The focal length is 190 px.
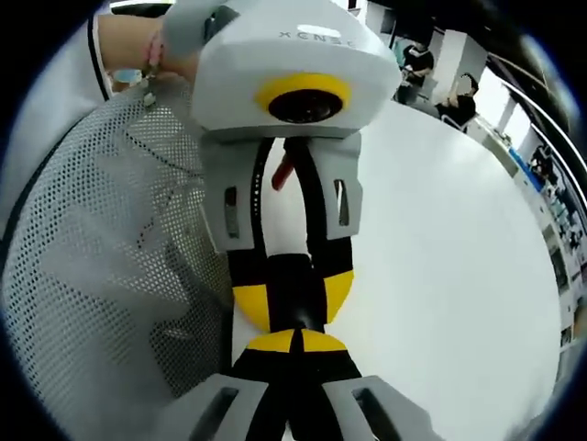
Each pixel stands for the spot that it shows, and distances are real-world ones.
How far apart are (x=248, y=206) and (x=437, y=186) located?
322 millimetres

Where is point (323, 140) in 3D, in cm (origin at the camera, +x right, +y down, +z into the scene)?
(1.4, -4.8, 8.7)

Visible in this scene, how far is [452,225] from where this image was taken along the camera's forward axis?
0.705ft

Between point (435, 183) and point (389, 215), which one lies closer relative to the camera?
point (389, 215)

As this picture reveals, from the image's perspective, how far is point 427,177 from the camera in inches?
10.53

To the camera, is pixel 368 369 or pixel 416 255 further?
pixel 416 255

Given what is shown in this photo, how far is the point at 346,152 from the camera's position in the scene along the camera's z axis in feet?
0.298

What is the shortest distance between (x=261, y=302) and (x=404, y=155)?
0.343 metres

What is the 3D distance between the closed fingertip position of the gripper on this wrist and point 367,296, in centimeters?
6.2

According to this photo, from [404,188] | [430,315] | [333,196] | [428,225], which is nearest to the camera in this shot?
[333,196]

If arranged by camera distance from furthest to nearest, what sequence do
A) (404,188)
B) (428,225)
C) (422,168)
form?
(422,168) > (404,188) > (428,225)

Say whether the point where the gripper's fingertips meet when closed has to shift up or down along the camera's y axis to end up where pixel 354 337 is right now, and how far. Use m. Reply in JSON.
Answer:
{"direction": "down", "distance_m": 0.029}

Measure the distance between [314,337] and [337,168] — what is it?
88mm

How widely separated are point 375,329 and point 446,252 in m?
0.143

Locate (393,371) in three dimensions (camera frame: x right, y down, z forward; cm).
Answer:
(8.5, 11.8, 12.2)

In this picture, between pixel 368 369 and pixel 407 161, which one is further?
pixel 407 161

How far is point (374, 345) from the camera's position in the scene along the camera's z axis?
13.5 cm

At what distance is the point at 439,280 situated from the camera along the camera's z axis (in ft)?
0.555

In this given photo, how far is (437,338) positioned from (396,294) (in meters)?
0.071

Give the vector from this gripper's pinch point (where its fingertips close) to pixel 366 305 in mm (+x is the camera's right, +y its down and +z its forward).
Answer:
(51, 6, 27)

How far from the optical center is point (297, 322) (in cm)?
11.1

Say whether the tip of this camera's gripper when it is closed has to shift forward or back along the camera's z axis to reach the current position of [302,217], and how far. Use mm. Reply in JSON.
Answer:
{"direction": "forward", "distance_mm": 71}

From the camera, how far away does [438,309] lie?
0.498ft

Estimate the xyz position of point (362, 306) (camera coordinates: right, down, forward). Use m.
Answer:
(0.059, 0.061, 0.154)

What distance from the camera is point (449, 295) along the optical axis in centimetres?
16.0

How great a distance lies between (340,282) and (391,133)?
0.384 m

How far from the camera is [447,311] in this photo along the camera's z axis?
5.89 inches
